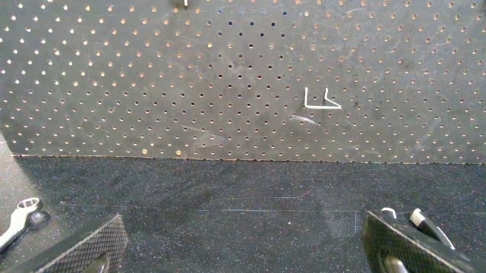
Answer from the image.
Q1. How big is the gap between the gripper tips and the silver wrench? [cm] A rough figure will do.
A1. 33 centimetres

